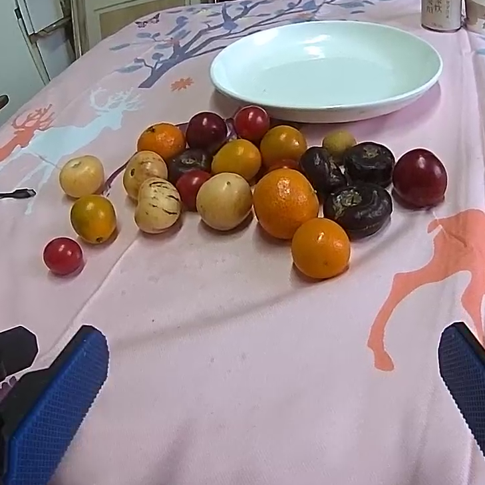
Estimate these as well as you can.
> In a depth visualization where nearer surfaces are drawn brighter, which would appear brighter, the paper cup or the small orange mandarin at [321, 247]? Return JSON.
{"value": "the small orange mandarin"}
> Which direction, right or left as seen by the camera, moves the paper cup horizontally farther from the small orange mandarin at [321, 247]? Return JSON.
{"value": "right"}
> Which way in the image should the small orange mandarin at [321, 247] be dragged so it ends up nearer the paper cup, right or left? Return JSON.
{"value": "right"}
> Measuring in pixels up from the bottom edge of the photo, is the paper cup at a lesser height than the small orange mandarin at [321, 247]? Return JSON.
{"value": "no"}
> If the small orange mandarin at [321, 247] were picked up and set down right beside the paper cup, would it have moved mostly toward the camera or away from the camera? Return JSON.
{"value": "away from the camera"}
